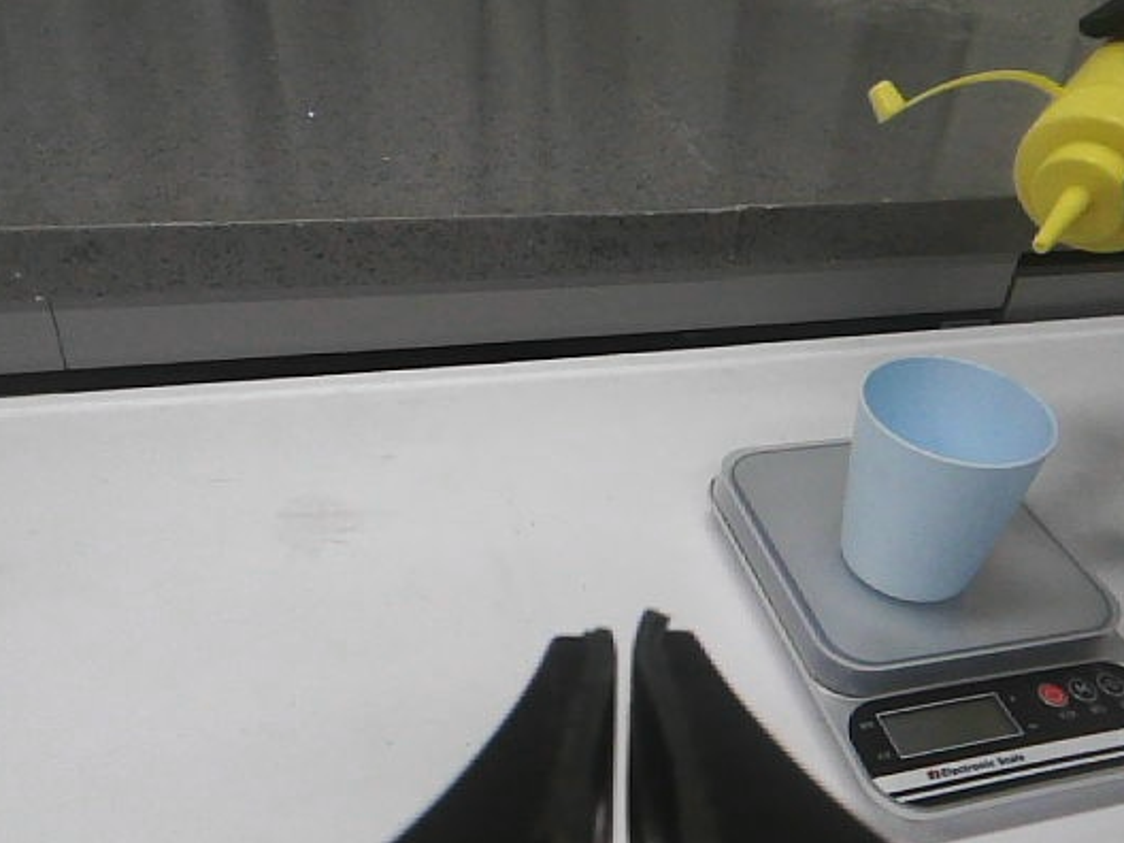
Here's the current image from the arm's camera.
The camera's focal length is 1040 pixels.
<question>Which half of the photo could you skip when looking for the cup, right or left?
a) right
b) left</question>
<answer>b)</answer>
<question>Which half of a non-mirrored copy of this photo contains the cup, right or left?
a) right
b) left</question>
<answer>a)</answer>
